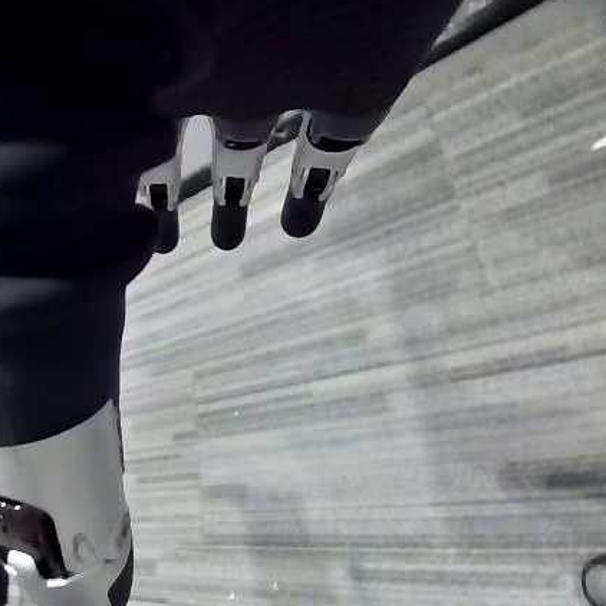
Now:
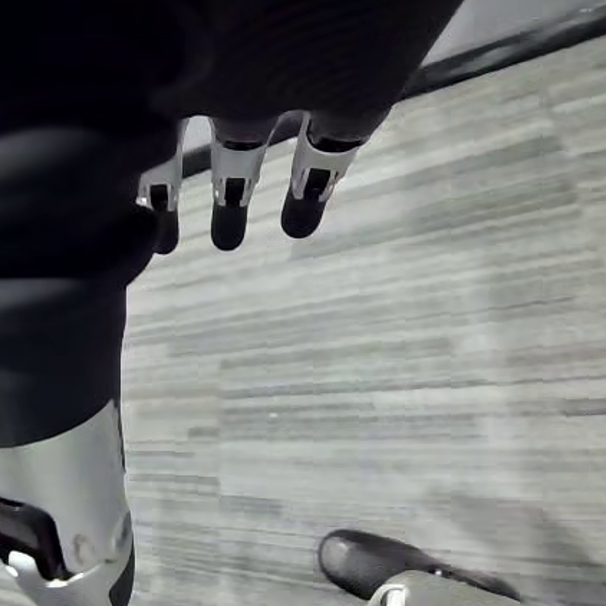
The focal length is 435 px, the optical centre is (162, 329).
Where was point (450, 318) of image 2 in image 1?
[362, 312]
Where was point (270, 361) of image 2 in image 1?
[230, 367]
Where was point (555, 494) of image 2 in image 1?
[454, 450]
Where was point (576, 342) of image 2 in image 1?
[460, 319]
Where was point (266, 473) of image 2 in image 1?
[235, 463]
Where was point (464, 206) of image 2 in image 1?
[365, 215]
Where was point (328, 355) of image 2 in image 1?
[273, 356]
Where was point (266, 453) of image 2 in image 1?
[233, 446]
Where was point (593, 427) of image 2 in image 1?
[480, 389]
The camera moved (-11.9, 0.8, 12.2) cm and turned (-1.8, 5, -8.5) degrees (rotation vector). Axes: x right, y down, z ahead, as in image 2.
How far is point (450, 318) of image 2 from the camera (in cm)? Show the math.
In image 1: (362, 312)
Lens distortion: small
Without the rotation = (362, 312) rotated by (1.8, -5, 8.5) degrees = (319, 325)
Shift in x = 319 − 450 = -131 px
Pixels from centre = 319 − 162 = 157 px
Depth = (focal length × move right − pixels from centre × move ahead) / shift = (435 × (-11.9) − 157 × 12.2) / (-131) = (-5176.5 − 1915.4) / (-131) = -7091.9 / (-131) = 54.1 cm
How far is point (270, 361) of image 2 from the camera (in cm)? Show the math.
In image 1: (230, 367)
Lens distortion: small
Without the rotation = (230, 367) rotated by (1.8, -5, 8.5) degrees = (186, 360)
Shift in x = 186 − 270 = -84 px
Pixels from centre = 186 − 162 = 24 px
Depth = (focal length × move right − pixels from centre × move ahead) / shift = (435 × (-11.9) − 24 × 12.2) / (-84) = (-5176.5 − 292.8) / (-84) = -5469.3 / (-84) = 65.1 cm
